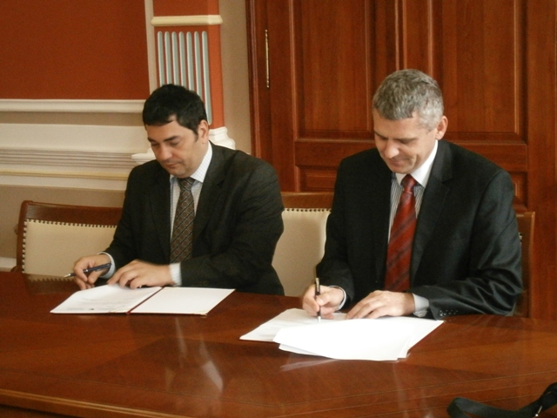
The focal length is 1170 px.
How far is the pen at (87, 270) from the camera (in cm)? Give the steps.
Opposite edges: (64, 276), (110, 266)
Real span across the line of sight ≈ 13.6 cm
Apparent span = sqrt((110 - 64)^2 + (276 - 266)^2) = 47 px
Depth = focal length * real span / apparent span = 1170 * 13.6 / 47 = 338.6 cm
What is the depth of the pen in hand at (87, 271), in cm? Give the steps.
Opposite edges: (65, 275), (110, 266)
Real span across the line of sight ≈ 13.2 cm
Apparent span = sqrt((110 - 65)^2 + (275 - 266)^2) = 46 px
Depth = focal length * real span / apparent span = 1170 * 13.2 / 46 = 335.7 cm
